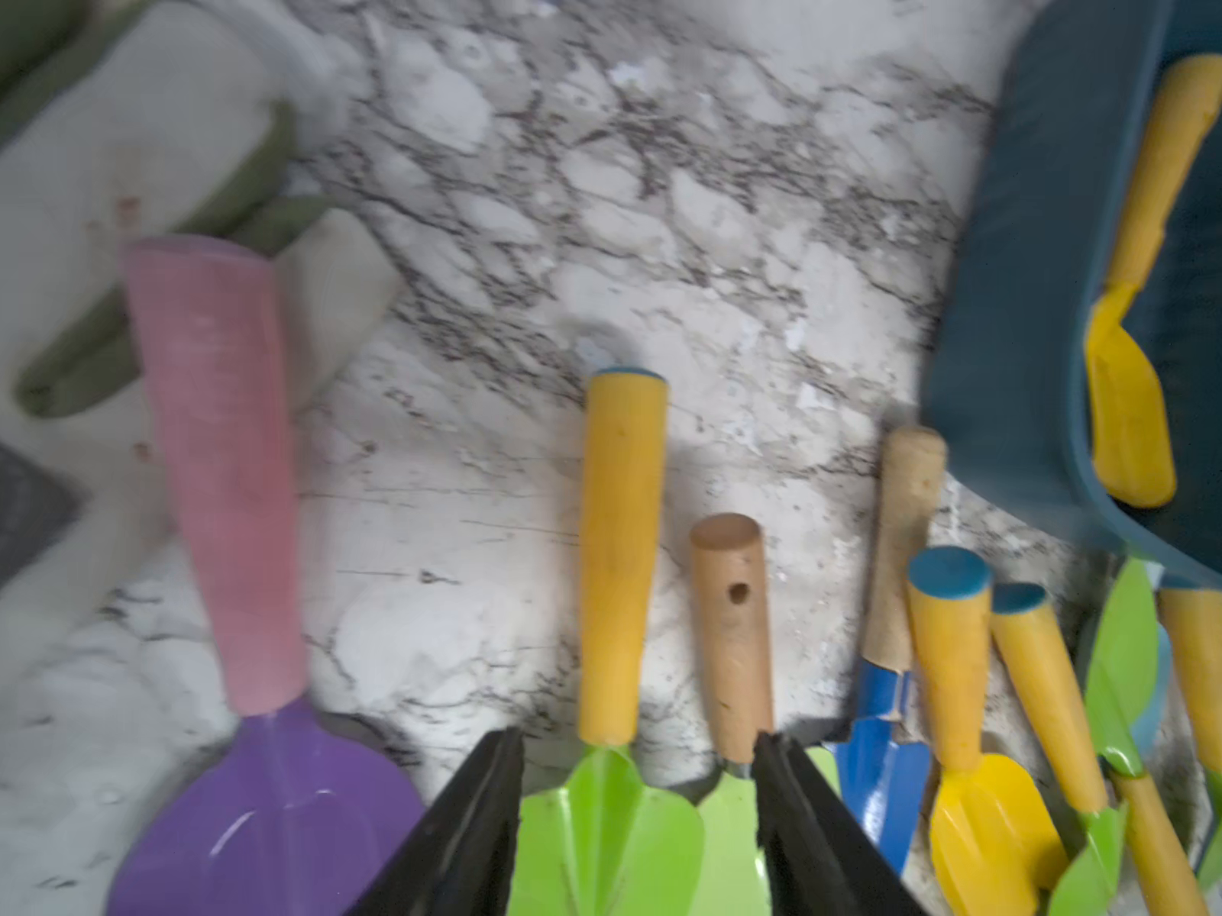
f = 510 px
- Which object, the pink handle near <198, 284> or the yellow shovel near <1130, 424>, has more distance to the camera? Tell me briefly.
- The yellow shovel is the farther one.
- i need the depth for the purple shovel near <275, 837>
Tell me briefly.
- 0.135m or so.
- What's the span of the pink handle near <198, 284> along its longest direction? Tell me briefly.
- Somewhere around 0.105m.
